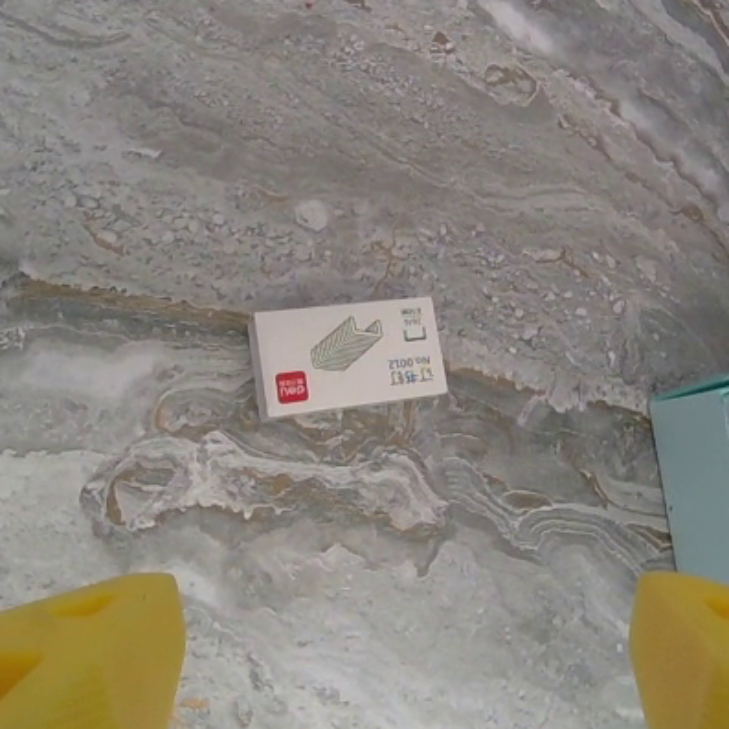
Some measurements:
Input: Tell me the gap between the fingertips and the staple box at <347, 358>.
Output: 0.121 meters in a straight line.
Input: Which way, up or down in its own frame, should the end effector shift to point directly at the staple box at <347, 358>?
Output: It's down in the gripper's frame.
